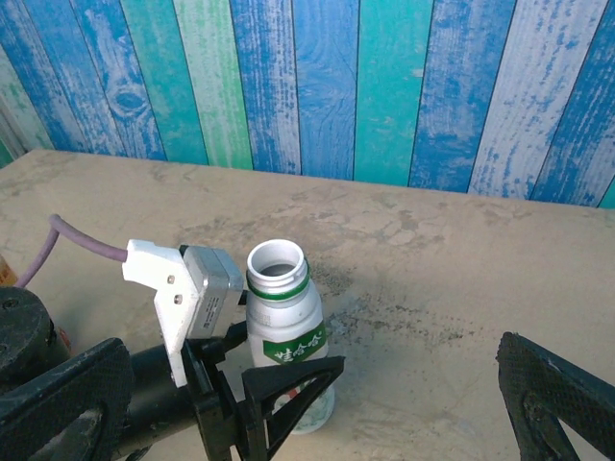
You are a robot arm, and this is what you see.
In terms of distance from the camera, by what margin does pixel (96,30) exceed pixel (513,124)? A rough figure will do. Reply in plain English.
Answer:
Just about 9 cm.
Which is nearer to us in this shot, pixel (432,416) or pixel (417,345)? Reply in plain English.
Answer:
The nearer one is pixel (432,416).
Please tell me the depth of pixel (122,208) as seen from the camera. A rough figure will do. Reply in plain English.
Answer:
Roughly 62 cm from the viewpoint.
Along the viewing direction, how far away is pixel (421,61)? A rough figure will do. Reply in plain English.
Answer:
52 cm.
distance from pixel (96,30) to pixel (421,61)? A rough figure will do. Reply in plain English.
Answer:
About 53 cm.
Quick one: depth of pixel (208,330)? A rough figure will do. Reply in plain English.
Answer:
Somewhere near 21 cm.
If you measured straight from pixel (122,208) to pixel (432,416) with a ruler, what would you get? A rough figure will do. Reply in plain English.
Answer:
About 55 cm apart.
Please compute the straight-line distance between pixel (513,124) and pixel (208,330). A rough figure will do. Reply in plain English.
Answer:
About 52 cm, straight-line.
